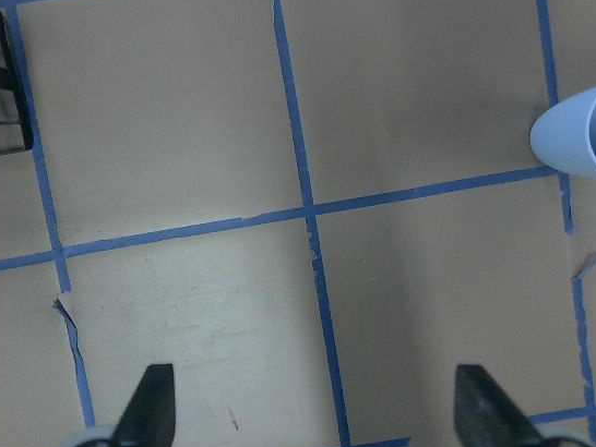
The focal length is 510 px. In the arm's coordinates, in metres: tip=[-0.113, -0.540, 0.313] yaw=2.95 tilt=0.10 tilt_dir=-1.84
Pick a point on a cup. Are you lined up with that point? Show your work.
Cup: at (576, 132)
Where the gripper would land: (286, 254)
Error right in the image ≈ 0.222 m
Error up in the image ≈ 0.100 m
Image right, in the arm's axes = (cos(yaw), sin(yaw)) = (cos(2.95), sin(2.95)) = (-0.982, 0.190)
Image up, in the arm's axes = (-sin(yaw), cos(yaw)) = (-0.190, -0.982)
Move = error right · image right + error up · image up = 0.222 · (-0.982, 0.190) + 0.100 · (-0.190, -0.982) = (-0.237, -0.056) m
Goal = tip + move = (-0.113, -0.540) + (-0.237, -0.056) = (-0.350, -0.596) m
Distance to move = √((-0.237)² + (-0.056)²) = 0.244 m
Lined up (within 0.02 m)? 0.244 ≥ 0.02, so no
